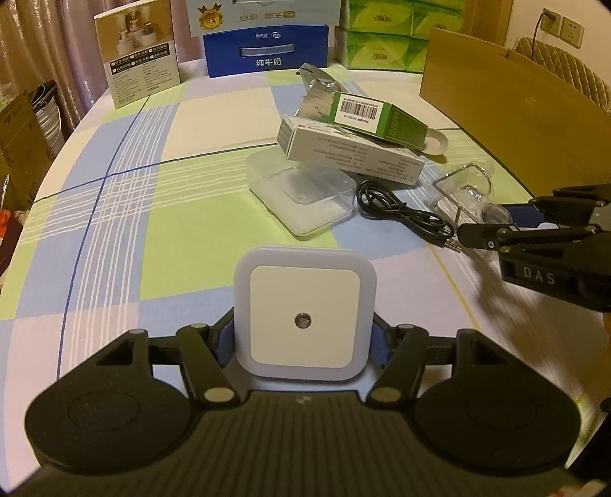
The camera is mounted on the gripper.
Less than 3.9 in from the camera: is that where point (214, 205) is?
No

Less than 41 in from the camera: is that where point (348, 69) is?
Yes

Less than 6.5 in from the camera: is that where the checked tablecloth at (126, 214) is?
No

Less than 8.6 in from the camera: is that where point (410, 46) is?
No

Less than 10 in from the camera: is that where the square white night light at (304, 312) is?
Yes

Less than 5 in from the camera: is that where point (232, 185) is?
No

